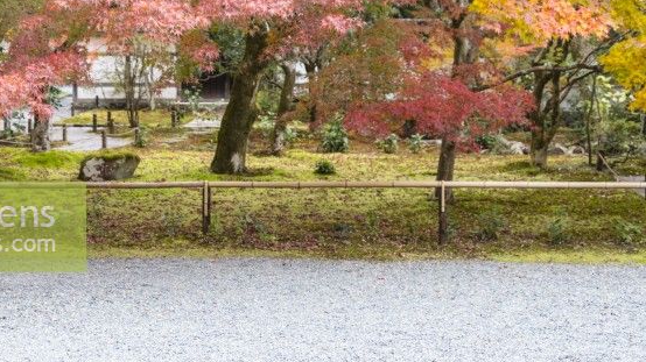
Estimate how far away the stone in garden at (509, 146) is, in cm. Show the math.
Opposite edges: (494, 143), (528, 152)
Real span ≈ 34.3 cm
Apparent span = √((528 - 494)² + (152 - 143)²) = 35 px
Focal length ≈ 860 px
Depth = focal length × real span / apparent span = 860 × 34.3 / 35 = 842.8 cm
